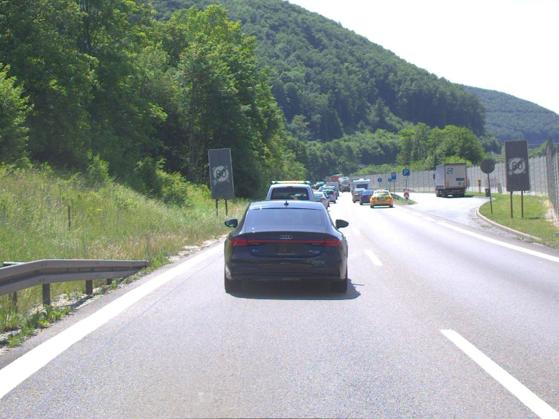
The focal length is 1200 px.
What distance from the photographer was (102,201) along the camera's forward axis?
43851 mm

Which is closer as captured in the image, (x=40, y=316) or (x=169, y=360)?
(x=169, y=360)

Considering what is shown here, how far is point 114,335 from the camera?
12787 millimetres

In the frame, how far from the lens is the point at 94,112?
5293 cm

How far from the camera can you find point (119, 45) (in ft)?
204

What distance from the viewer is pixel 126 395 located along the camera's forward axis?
9.02 meters

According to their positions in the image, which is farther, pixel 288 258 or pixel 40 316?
pixel 288 258

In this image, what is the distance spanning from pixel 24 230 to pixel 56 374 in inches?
725

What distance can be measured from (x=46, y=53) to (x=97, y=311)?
37866mm

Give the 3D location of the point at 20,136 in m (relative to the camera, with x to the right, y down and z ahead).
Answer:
(-9.63, -2.70, 44.40)

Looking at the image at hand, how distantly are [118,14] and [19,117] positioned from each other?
18.0 m

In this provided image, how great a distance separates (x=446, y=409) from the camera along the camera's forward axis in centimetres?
857

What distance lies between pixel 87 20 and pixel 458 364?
44.8m

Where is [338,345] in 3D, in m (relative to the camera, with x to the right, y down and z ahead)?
(0.59, 1.36, 11.98)

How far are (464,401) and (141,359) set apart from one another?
3290 mm

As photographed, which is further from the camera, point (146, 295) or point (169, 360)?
point (146, 295)

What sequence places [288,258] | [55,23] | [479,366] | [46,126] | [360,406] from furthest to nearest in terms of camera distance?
[55,23] > [46,126] > [288,258] > [479,366] > [360,406]

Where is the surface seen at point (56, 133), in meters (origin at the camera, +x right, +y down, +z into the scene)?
(-9.45, -3.18, 50.44)

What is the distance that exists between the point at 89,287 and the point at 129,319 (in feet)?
15.9

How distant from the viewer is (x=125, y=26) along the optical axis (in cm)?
6082

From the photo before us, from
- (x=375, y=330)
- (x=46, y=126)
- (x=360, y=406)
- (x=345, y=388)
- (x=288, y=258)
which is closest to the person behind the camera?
(x=360, y=406)

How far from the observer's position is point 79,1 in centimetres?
5334

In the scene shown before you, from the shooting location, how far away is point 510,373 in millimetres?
10374
